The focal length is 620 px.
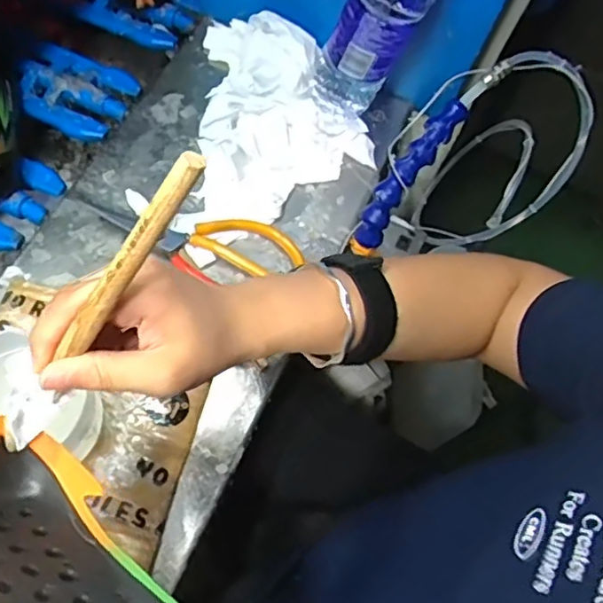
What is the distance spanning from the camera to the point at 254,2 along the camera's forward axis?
0.599 m

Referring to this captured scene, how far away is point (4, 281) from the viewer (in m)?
0.494

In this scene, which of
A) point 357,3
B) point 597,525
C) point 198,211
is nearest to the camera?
point 597,525

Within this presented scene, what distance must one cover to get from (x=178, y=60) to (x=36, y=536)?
19.01 inches

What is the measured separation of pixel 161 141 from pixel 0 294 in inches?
8.00

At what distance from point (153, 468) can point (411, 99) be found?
43.5cm

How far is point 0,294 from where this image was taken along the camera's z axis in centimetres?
48.9

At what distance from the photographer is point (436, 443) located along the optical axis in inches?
45.82

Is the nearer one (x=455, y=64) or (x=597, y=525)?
(x=597, y=525)

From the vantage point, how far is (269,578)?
0.495 m

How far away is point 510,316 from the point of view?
15.29 inches

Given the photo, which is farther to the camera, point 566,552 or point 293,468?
point 293,468

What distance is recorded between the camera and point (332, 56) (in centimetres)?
55.0

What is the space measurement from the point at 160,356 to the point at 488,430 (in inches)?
37.97

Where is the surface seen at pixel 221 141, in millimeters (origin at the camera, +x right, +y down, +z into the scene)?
(-73, -146, 560)

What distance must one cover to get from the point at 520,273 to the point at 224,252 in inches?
9.41

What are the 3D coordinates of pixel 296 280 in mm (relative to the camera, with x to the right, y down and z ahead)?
(-3, -12, 345)

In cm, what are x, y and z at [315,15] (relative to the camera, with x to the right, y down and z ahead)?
(1.3, -27.1, 58.2)

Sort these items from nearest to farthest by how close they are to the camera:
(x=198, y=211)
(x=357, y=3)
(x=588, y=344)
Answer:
(x=588, y=344), (x=357, y=3), (x=198, y=211)

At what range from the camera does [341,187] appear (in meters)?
0.582

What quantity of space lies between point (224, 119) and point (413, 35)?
0.626 ft

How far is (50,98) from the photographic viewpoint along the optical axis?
0.622 metres

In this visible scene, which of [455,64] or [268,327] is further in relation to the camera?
[455,64]
